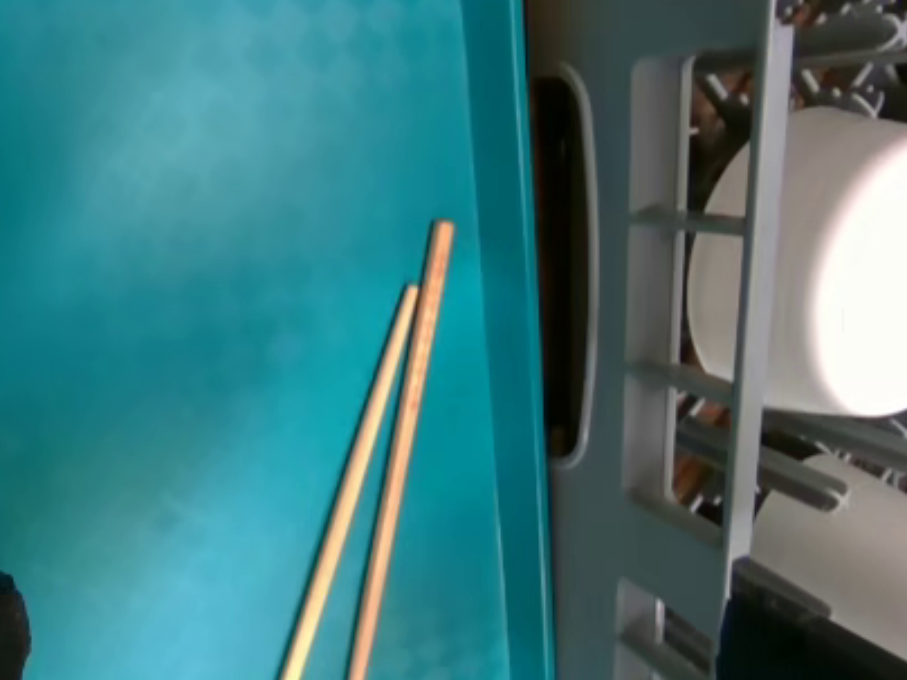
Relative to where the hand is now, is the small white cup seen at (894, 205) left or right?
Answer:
Confirmed: right.
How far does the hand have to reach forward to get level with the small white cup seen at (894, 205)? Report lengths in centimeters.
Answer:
Still 15.6 cm.
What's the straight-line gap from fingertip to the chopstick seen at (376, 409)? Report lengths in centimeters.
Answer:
Around 18.7 cm to the chopstick seen at (376, 409).
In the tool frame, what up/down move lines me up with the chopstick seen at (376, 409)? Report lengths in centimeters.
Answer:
It's 7.1 cm down.
